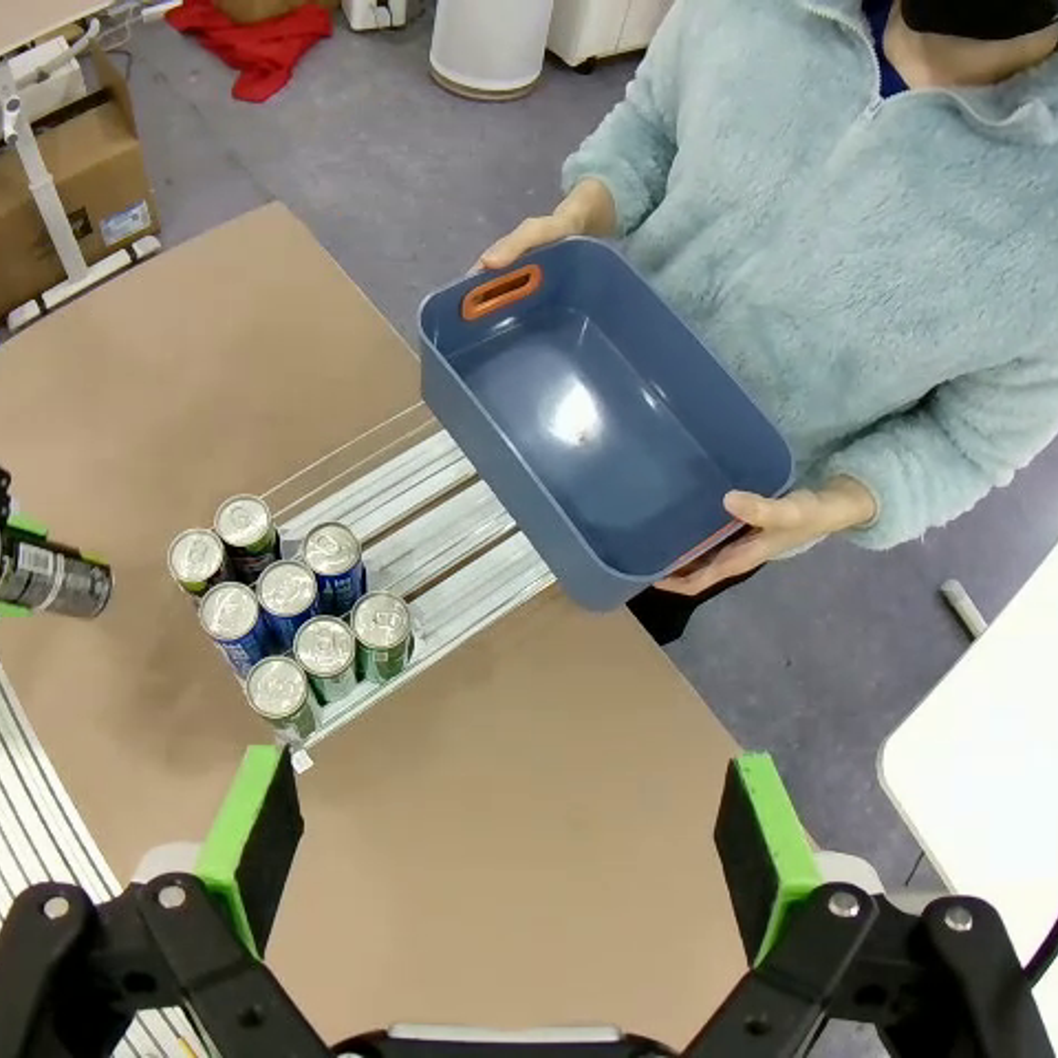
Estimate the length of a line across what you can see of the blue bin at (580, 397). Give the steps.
True span ≈ 29.2 cm
Edges: (495, 274), (700, 550)
Apparent span = √((700 - 495)² + (550 - 274)²) = 344 px
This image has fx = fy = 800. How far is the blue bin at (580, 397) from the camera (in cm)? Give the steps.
Distance = focal length × true span / apparent span = 800 × 29.2 / 344 = 67.9 cm
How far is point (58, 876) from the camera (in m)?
0.773
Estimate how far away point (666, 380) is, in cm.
69.2
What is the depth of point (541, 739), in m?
0.776
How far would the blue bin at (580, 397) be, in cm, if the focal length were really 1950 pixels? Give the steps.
Distance = focal length × true span / apparent span = 1950 × 29.2 / 344 = 165.5 cm
